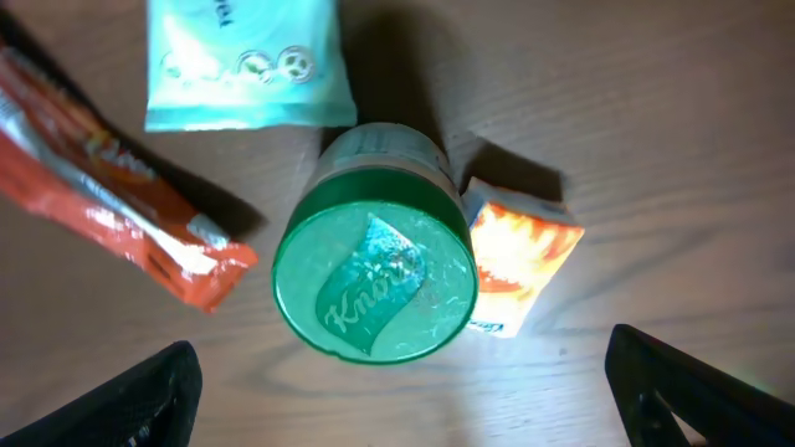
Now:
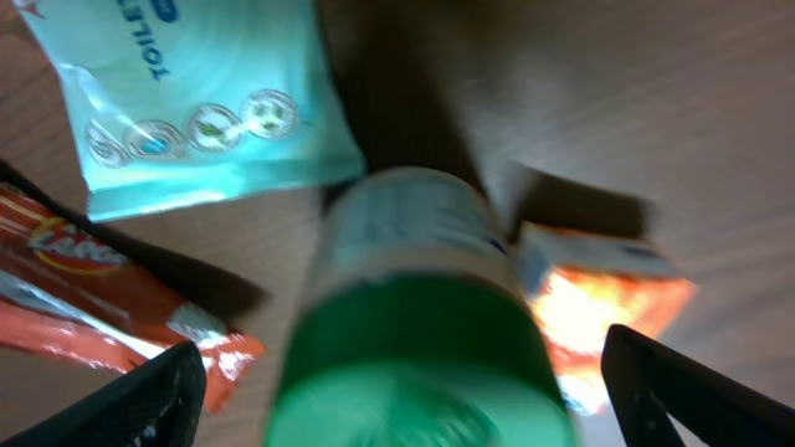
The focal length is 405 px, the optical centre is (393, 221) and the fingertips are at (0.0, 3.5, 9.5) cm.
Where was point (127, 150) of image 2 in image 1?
[189, 78]
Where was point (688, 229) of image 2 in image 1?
[590, 198]
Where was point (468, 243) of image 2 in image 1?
[424, 166]
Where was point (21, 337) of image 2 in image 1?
[74, 220]
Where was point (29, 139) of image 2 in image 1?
[99, 65]
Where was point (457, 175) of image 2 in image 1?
[425, 134]
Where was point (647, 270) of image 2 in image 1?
[554, 217]
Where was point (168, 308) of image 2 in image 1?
[187, 213]
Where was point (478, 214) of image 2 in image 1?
[436, 157]
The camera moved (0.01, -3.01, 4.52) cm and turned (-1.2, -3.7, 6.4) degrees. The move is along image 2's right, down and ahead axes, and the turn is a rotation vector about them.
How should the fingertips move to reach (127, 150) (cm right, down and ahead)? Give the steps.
In image 1: (189, 78)
Lens distortion: small
With the camera's turn undone = (189, 78) rotated by (1.2, 3.7, -6.4) degrees = (205, 95)
Disparity in x = 205 - 127 = 78 px
Pixels from centre = 205 - 393 = -188 px
Depth = (focal length * move right - pixels from centre * move ahead) / disparity = (405 * 0.01 - (-188) * 4.52) / 78 = (4.05 - (-849.76)) / 78 = 853.81 / 78 = 10.9 cm
Right of the camera = (x - centre x) * depth / focal length = (127 - 393) * 10.9 / 405 = -7.2 cm
Down from the camera = (y - centre y) * depth / focal length = (150 - 221) * 10.9 / 405 = -1.9 cm
From the fingertips = (right, down, depth) - fingertips = (-7.2, -1.9, 10.9) - (0.0, 3.5, 9.5) = (-7.2, -5.4, 1.4) cm
Between the fingers? no
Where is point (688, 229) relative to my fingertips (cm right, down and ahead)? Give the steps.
In image 1: (590, 198)
Lens distortion: small
With the camera's turn undone = (590, 198) rotated by (1.2, 3.7, -6.4) degrees = (619, 164)
Disparity in x = 619 - 688 = -69 px
Pixels from centre = 619 - 393 = 226 px
Depth = (focal length * move right - pixels from centre * move ahead) / disparity = (405 * 0.01 - 226 * 4.52) / (-69) = (4.05 - 1021.52) / (-69) = -1017.47 / (-69) = 14.7 cm
Right of the camera = (x - centre x) * depth / focal length = (688 - 393) * 14.7 / 405 = 10.7 cm
Down from the camera = (y - centre y) * depth / focal length = (229 - 221) * 14.7 / 405 = 0.3 cm
From the fingertips = (right, down, depth) - fingertips = (10.7, 0.3, 14.7) - (0.0, 3.5, 9.5) = (10.7, -3.2, 5.2) cm
Between the fingers? no
